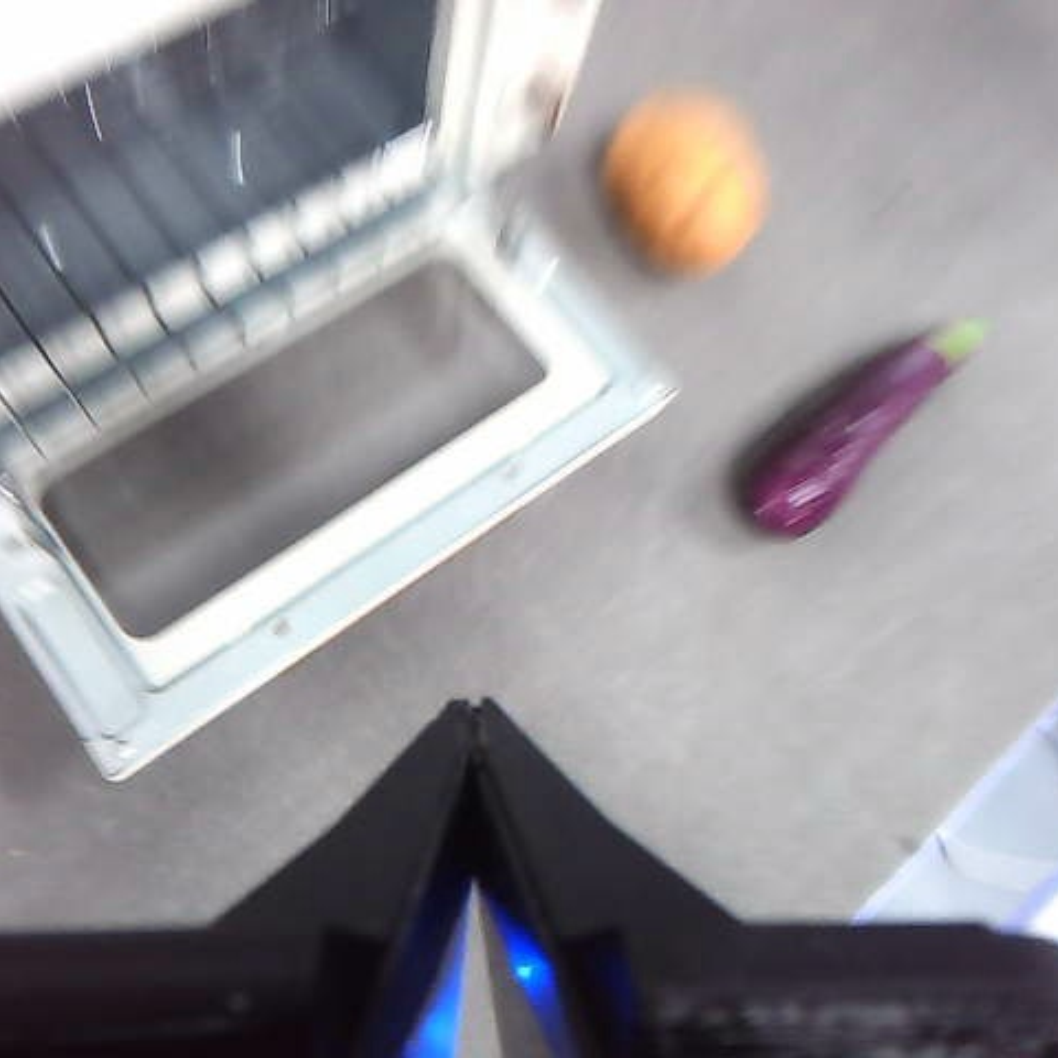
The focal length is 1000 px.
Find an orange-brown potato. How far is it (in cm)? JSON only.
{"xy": [686, 181], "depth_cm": 48.6}
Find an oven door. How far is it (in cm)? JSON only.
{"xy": [325, 472], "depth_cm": 48.4}
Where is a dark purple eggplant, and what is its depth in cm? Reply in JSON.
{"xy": [851, 426], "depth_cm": 48.1}
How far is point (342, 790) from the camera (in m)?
0.440
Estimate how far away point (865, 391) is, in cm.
49.4
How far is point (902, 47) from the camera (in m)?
0.600
